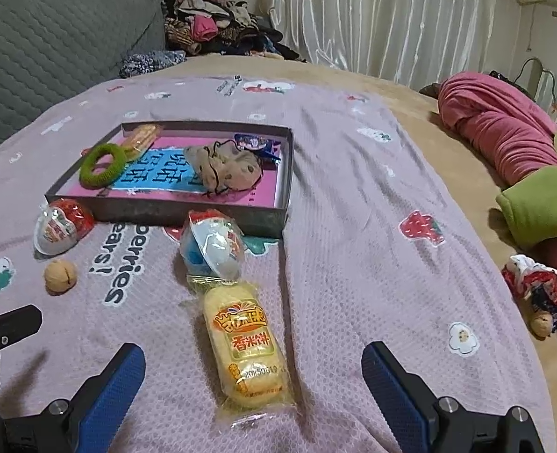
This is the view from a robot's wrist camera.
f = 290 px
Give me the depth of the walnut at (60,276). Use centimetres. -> I'd say 19.5 centimetres.
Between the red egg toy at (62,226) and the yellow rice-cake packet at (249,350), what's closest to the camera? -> The yellow rice-cake packet is closer.
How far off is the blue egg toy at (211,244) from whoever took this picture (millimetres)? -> I'd estimate 211 millimetres.
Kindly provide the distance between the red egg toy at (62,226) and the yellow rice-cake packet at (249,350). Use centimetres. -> Estimated: 23.1 centimetres.
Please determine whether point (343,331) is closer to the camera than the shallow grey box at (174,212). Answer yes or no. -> yes
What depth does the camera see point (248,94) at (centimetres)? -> About 67.3 centimetres from the camera.
